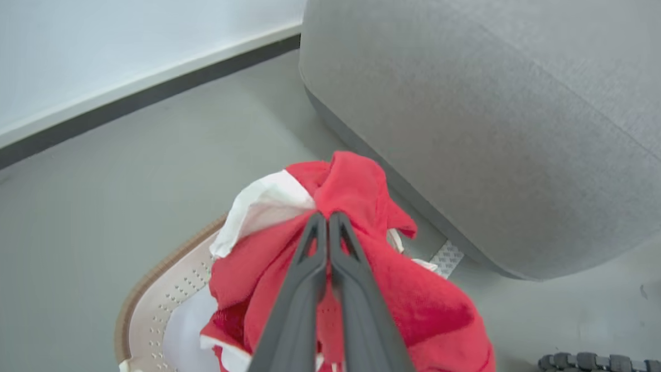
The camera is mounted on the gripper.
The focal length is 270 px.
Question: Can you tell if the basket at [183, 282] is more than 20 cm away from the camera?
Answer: Yes

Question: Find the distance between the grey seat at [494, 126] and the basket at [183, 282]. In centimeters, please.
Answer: 40.3 cm

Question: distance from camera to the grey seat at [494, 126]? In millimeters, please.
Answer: 308 mm

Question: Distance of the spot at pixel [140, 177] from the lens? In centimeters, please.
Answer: 48.8 cm

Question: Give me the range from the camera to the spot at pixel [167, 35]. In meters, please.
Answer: 0.505 m

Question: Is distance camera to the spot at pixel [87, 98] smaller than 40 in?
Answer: Yes

